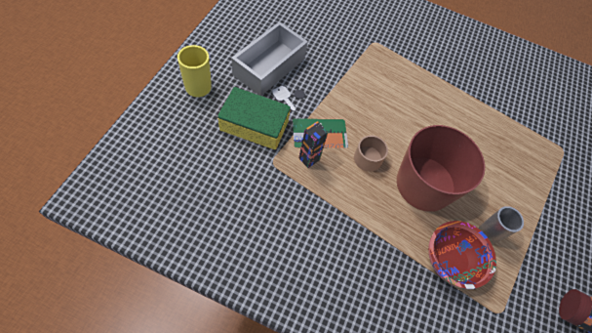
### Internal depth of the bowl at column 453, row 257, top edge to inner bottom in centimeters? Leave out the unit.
3.0

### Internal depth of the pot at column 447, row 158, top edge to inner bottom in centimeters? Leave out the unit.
7.8

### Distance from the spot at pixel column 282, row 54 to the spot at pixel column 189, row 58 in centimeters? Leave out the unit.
16.4

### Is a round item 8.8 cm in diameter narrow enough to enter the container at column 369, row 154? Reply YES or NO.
NO

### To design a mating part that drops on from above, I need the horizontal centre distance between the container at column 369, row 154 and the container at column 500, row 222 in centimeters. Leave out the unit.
20.8

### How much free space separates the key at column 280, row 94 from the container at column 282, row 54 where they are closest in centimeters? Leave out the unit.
0.7

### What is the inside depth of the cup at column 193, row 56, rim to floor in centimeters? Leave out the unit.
6.7

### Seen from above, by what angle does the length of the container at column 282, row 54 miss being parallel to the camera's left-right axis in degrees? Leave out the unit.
50

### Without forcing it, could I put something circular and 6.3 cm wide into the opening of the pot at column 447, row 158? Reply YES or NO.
YES

